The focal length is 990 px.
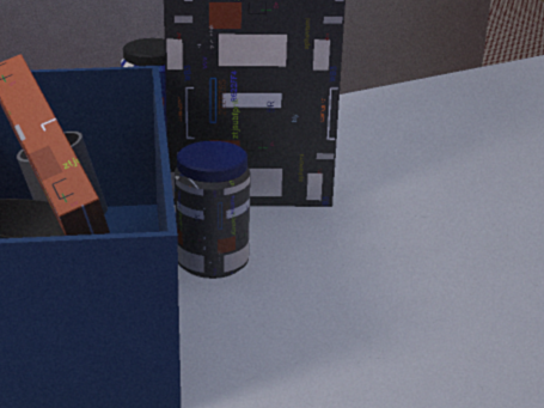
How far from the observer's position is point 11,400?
79.4 centimetres

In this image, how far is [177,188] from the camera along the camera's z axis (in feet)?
3.23

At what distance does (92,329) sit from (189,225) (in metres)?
0.23

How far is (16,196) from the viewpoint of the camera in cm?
111.9

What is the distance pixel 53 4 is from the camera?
1.57 m

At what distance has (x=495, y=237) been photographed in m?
1.11

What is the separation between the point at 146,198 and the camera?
1143 mm

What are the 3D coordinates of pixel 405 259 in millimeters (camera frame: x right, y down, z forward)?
(141, 58, 1062)

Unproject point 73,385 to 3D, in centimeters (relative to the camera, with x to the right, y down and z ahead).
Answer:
(-16.2, 14.8, 79.6)

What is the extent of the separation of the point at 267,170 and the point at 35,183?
30.0 centimetres

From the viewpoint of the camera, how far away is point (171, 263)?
75.6 centimetres

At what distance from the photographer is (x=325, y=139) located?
112.3 centimetres
